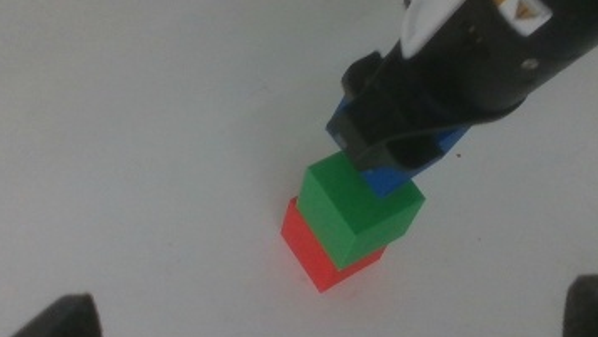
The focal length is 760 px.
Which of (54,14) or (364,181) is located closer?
(364,181)

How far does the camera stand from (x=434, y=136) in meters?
0.353

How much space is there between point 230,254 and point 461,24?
0.869 ft

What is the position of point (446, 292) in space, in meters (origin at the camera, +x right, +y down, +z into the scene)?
(0.099, 0.083, 0.509)

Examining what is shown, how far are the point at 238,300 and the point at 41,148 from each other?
0.178 m

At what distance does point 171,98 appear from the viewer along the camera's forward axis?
57.0cm

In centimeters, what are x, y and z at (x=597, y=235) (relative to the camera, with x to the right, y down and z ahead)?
(21.6, 4.8, 54.4)

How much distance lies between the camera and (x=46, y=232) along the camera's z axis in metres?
0.504

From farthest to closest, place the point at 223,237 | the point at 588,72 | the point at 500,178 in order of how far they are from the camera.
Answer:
the point at 588,72 → the point at 500,178 → the point at 223,237

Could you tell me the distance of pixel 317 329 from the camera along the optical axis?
48.6 centimetres

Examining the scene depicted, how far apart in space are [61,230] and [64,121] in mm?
87

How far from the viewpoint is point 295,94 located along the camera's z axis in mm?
583

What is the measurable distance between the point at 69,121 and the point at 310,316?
8.77 inches

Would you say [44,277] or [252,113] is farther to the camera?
[252,113]

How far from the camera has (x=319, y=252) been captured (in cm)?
47.4

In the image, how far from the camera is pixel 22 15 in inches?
23.42

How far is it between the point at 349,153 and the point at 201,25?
27.7cm

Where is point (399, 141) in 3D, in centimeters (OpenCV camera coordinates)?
(4.7, -1.3, 35.5)

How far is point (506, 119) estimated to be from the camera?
0.591 meters

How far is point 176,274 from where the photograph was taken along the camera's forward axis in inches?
19.56

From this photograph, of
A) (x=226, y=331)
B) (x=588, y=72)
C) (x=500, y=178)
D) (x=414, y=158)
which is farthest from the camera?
(x=588, y=72)

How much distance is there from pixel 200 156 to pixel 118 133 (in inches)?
2.42

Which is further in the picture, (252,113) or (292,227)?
(252,113)
